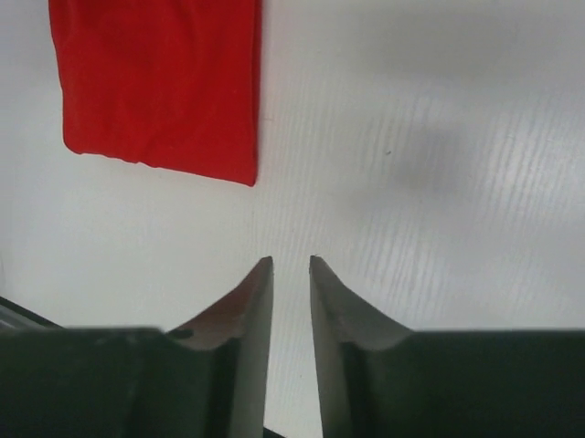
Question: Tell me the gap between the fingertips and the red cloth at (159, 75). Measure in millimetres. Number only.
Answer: 170

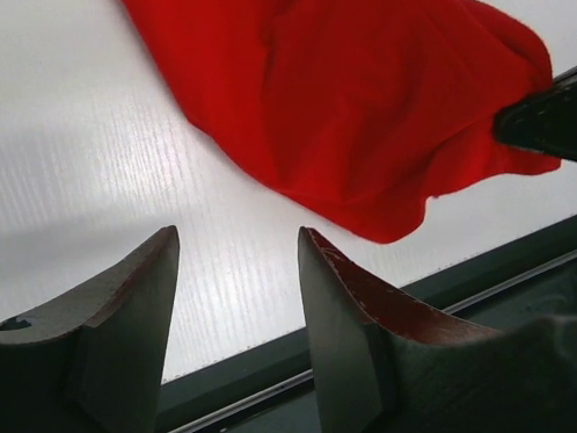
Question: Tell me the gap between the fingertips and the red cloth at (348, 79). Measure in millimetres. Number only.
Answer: 116

